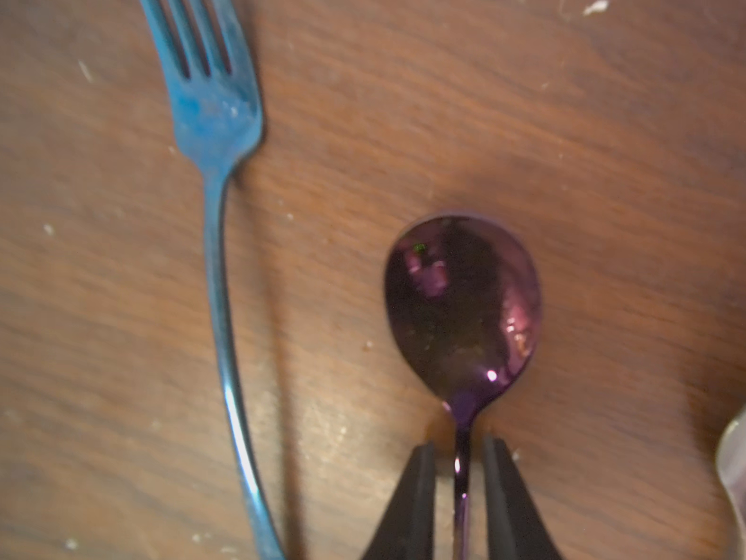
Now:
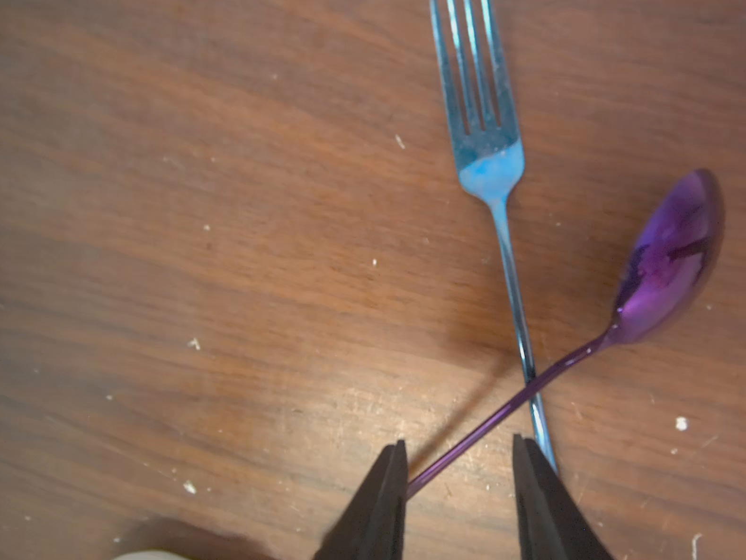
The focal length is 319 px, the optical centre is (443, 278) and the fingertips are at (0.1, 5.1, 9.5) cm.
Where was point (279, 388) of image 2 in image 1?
out of view
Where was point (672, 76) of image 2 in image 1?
[433, 54]
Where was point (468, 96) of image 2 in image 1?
[182, 25]
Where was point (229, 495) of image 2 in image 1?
out of view
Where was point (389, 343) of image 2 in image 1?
[69, 341]
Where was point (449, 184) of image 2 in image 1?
[150, 141]
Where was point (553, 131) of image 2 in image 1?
[286, 95]
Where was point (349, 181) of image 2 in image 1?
[12, 111]
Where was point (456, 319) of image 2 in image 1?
[157, 321]
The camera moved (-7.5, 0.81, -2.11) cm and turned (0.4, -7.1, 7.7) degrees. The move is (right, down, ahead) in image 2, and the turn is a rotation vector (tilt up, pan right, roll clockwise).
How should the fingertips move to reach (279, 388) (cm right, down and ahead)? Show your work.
In image 1: out of view, so can't triangulate
Estimated depth ~ 13.9 cm
Right of the camera ~ -7.2 cm
Down from the camera ~ 4.5 cm
Offset = (right, down, depth) - fingertips = (-7.2, 4.5, 13.9) - (0.1, 5.1, 9.5) = (-7.3, -0.6, 4.4) cm
Between the fingers? no
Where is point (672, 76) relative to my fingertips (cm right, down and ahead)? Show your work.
In image 1: (433, 54)
Lens distortion: small
With the camera's turn undone = (433, 54) rotated by (-0.4, 7.1, -7.7) degrees = (443, 58)
Disparity in x = 443 - 672 = -229 px
Pixels from centre = 443 - 443 = 0 px
Depth = (focal length * move right - pixels from centre * move ahead) / disparity = (319 * (-7.5) - 0 * (-2.11)) / (-229) = (-2392.5 - 0) / (-229) = -2392.5 / (-229) = 10.4 cm
Right of the camera ~ 7.5 cm
Down from the camera ~ -6.1 cm
Offset = (right, down, depth) - fingertips = (7.5, -6.1, 10.4) - (0.1, 5.1, 9.5) = (7.4, -11.2, 0.9) cm
Between the fingers? no
